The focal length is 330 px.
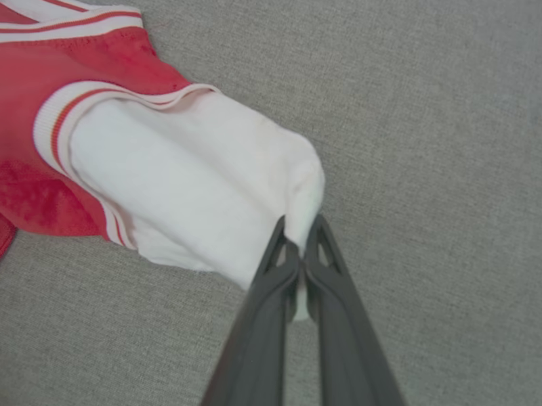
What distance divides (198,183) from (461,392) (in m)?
0.19

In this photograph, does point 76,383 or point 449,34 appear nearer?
point 76,383

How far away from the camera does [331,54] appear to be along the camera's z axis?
0.680 feet

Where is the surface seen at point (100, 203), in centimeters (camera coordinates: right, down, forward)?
(-8.7, 0.0, 17.5)

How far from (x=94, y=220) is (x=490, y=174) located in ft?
0.77

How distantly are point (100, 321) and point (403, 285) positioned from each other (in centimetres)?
17.0

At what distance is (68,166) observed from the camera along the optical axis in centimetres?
14.0

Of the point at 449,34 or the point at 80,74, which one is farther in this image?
the point at 449,34

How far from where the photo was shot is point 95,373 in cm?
18.5

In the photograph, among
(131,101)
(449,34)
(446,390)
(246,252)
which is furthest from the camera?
(449,34)

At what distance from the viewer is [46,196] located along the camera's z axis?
0.19 meters

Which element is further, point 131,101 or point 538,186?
point 538,186

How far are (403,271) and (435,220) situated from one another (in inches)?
1.44

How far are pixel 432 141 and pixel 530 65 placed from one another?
96mm

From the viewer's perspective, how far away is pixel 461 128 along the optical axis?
0.653 feet

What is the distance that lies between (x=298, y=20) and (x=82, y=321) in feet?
0.72

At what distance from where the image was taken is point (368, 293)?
0.605 ft

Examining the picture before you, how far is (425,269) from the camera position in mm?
186

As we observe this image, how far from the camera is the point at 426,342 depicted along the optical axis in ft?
0.59

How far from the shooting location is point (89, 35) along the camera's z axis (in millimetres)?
195

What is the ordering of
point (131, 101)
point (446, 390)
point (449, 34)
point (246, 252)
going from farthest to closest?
point (449, 34) > point (446, 390) > point (131, 101) > point (246, 252)

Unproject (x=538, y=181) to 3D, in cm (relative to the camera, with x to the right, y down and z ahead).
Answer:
(16.9, -1.4, 19.3)

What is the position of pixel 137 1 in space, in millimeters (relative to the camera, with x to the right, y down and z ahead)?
(-85, -129, 215)
